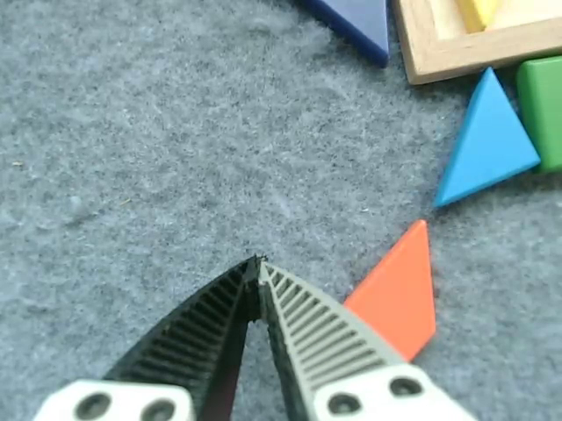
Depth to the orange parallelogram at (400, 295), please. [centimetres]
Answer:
I'd say 12.0 cm.
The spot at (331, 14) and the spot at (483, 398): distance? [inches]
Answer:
The distance is about 5.2 in.
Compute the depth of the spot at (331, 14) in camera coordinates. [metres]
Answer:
Around 0.129 m.
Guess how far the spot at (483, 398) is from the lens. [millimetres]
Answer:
Close to 125 mm.
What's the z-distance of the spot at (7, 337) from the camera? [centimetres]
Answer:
Somewhere near 13.5 cm.
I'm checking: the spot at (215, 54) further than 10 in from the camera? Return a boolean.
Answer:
false
